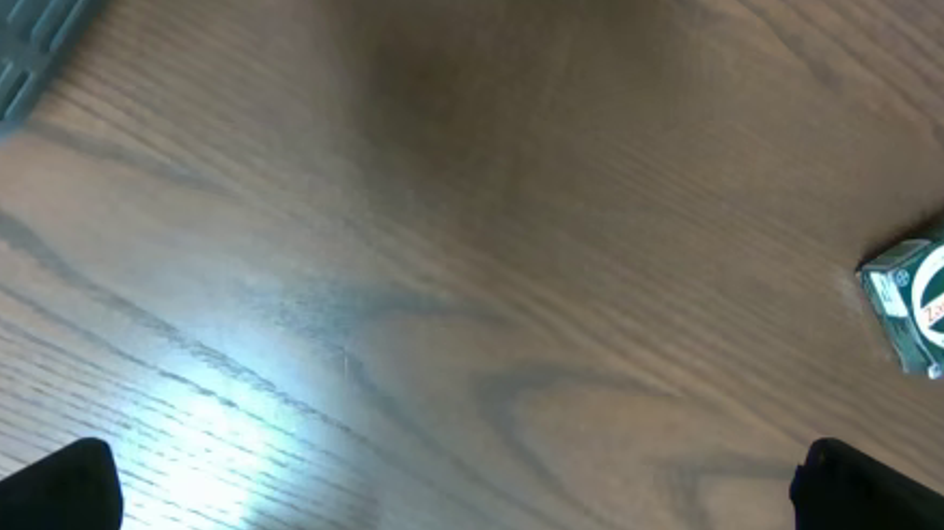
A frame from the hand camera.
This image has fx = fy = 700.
In the pointing direction, the distance still to close between the jaws and the green packet seen at (936, 283) is 23 cm.
The left-right offset of the green packet seen at (936, 283) with respect to the end effector is 25 cm to the right.
